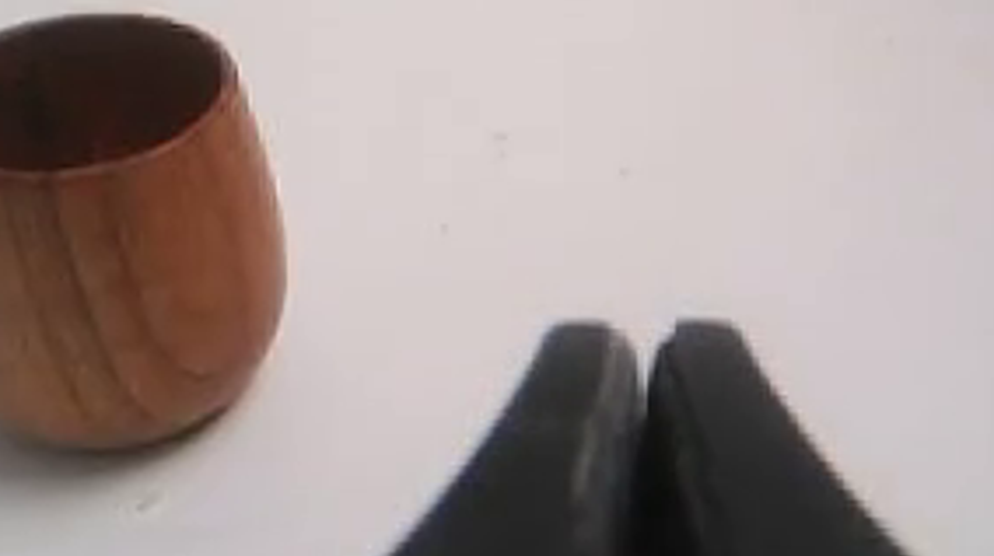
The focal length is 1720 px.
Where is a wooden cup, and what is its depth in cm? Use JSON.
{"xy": [85, 176], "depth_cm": 33.3}
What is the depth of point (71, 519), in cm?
36.1
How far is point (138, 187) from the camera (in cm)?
33.9
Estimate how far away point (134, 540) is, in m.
0.36
